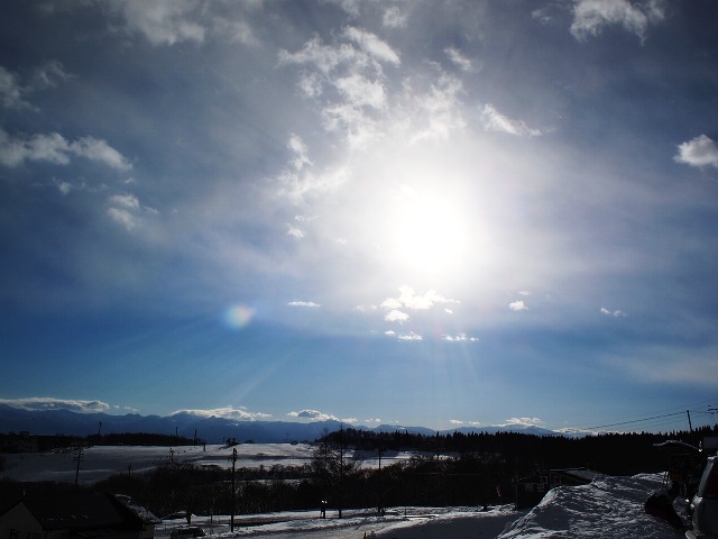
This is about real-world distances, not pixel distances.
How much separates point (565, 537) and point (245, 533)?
42527 mm

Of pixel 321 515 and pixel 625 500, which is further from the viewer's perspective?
pixel 321 515

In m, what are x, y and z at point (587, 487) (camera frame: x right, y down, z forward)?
(9.29, 8.88, 20.92)

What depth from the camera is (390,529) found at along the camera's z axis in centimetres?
3134

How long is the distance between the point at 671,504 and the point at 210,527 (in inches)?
2381

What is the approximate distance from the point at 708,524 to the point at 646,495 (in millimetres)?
14819

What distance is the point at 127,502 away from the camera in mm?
50469

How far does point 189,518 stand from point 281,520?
12822mm

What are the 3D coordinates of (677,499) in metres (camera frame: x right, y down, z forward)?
(11.35, 8.19, 18.34)

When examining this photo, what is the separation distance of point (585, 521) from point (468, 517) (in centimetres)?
1954

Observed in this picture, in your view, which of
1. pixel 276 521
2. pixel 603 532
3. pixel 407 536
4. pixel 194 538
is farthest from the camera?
pixel 276 521

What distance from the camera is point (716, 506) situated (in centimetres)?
793

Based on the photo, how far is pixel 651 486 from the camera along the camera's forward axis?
22.8 metres

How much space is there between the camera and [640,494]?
2077 centimetres

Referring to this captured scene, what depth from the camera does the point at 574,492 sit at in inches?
775

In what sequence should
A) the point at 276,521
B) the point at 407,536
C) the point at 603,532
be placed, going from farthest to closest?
the point at 276,521
the point at 407,536
the point at 603,532

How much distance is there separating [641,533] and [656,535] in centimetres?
37

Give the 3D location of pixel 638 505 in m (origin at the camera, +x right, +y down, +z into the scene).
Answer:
(9.78, 8.25, 17.95)

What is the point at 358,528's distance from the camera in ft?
166

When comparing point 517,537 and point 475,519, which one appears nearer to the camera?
point 517,537

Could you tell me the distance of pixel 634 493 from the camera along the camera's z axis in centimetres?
2091

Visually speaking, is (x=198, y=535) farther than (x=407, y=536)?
Yes

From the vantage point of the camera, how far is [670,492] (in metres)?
17.9
